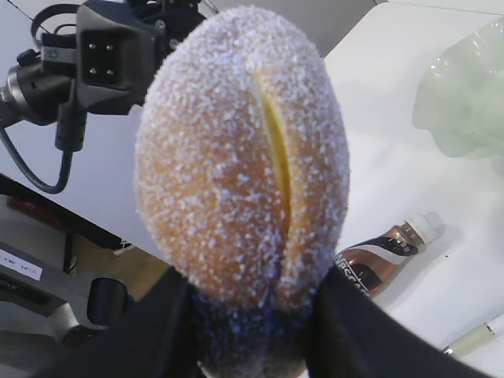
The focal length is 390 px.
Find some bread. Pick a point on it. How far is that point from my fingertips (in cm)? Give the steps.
Where the fingertips would meet: pixel (249, 254), depth ≈ 12.1 cm
Bread: pixel (242, 153), depth ≈ 8.1 cm
Ahead = object depth - fingertip depth = 8.1 - 12.1 = -4.0 cm
Right of the fingertips ≈ -0.1 cm
Down from the fingertips ≈ -3.0 cm
Total distance = sqrt(ahead^2 + right^2 + down^2) = sqrt((-4.0)^2 + (-0.1)^2 + (-3.0)^2) = 5.0 cm
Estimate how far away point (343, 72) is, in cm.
76.5
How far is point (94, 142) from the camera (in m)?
1.103
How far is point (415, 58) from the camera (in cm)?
64.4
